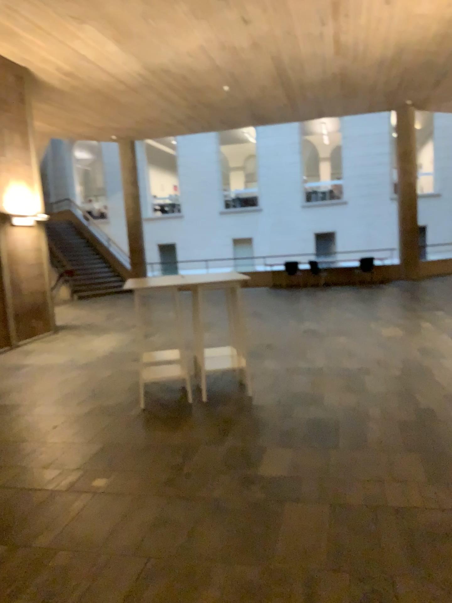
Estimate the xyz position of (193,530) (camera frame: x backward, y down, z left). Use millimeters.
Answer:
(-2742, 1244, 183)

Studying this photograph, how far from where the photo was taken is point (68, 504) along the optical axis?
312 cm

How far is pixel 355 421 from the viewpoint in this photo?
13.5ft

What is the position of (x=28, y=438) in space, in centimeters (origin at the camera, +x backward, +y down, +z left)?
(-424, 116, 166)

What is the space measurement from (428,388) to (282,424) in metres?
1.55

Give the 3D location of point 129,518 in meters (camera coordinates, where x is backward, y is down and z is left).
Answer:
(-2.91, 1.25, 0.56)

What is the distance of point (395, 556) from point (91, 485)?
1.92m

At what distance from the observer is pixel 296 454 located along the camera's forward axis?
357cm

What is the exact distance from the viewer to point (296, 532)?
266cm

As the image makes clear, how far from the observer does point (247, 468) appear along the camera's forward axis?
11.2ft

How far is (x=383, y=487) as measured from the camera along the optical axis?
3053 mm

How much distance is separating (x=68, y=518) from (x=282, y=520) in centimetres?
125

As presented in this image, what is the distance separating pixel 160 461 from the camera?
11.9ft

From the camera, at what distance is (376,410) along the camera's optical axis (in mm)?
4320

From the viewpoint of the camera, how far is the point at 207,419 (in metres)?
4.37
